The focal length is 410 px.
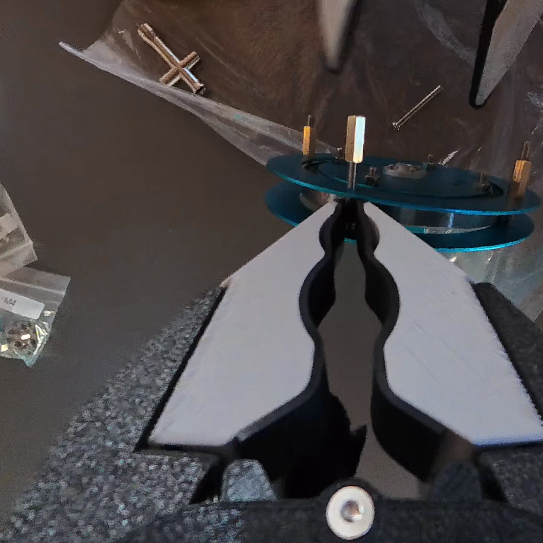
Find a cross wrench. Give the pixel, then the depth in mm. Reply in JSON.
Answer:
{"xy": [175, 67], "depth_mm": 246}

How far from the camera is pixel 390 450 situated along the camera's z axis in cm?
7.8

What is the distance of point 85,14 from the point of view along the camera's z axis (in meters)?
0.257

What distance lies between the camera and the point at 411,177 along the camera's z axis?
0.472 ft

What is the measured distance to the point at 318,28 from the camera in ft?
0.762

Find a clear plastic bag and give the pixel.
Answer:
[451,49]

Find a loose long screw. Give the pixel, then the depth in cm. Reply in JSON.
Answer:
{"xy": [417, 107], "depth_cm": 22.7}

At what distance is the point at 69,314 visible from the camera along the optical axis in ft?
0.933

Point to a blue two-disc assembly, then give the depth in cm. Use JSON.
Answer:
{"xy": [403, 184], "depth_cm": 13.8}

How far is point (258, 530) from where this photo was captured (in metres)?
0.053

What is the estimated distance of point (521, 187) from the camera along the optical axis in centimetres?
13.9
